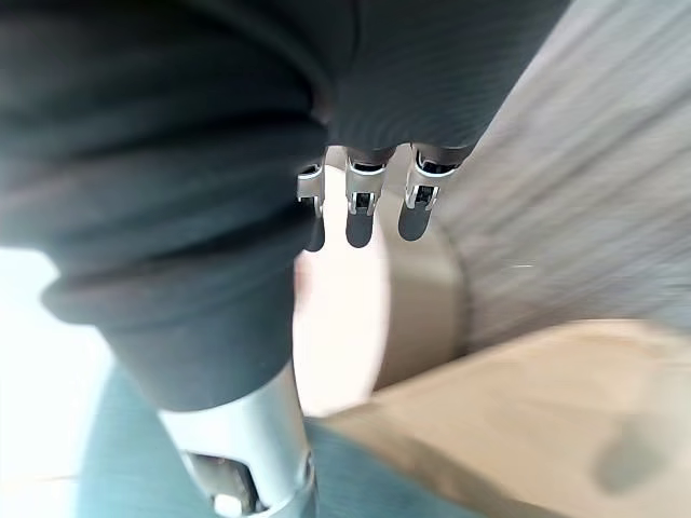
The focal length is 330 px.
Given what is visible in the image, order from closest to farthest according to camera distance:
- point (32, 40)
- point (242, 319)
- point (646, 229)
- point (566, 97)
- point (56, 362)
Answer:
1. point (32, 40)
2. point (242, 319)
3. point (646, 229)
4. point (566, 97)
5. point (56, 362)

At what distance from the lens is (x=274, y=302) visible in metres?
0.065

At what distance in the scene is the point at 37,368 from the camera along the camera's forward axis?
0.743 meters

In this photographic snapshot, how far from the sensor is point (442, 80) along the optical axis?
2.81 inches

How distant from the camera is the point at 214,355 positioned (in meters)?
0.061

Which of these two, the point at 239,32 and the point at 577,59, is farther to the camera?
the point at 577,59

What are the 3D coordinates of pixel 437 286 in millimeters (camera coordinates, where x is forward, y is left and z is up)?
(599, -184, -25)

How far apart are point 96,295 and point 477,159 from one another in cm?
70.7

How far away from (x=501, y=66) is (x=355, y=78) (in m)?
0.033

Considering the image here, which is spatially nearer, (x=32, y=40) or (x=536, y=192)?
(x=32, y=40)

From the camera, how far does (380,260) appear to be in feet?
1.698

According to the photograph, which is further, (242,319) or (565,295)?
(565,295)

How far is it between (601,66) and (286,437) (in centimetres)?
70.5

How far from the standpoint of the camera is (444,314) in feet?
1.994

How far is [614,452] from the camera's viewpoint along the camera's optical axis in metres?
0.209

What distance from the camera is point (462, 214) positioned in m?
0.650

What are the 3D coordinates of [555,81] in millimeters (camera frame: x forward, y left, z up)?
(557, -374, 328)

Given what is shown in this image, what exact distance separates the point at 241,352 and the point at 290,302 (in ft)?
0.049

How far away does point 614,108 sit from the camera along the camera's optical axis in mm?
477

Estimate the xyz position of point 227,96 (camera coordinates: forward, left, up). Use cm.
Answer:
(4.8, 1.6, 2.6)

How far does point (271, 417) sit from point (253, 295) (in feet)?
0.090

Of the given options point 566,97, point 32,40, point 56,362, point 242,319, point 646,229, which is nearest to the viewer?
point 32,40
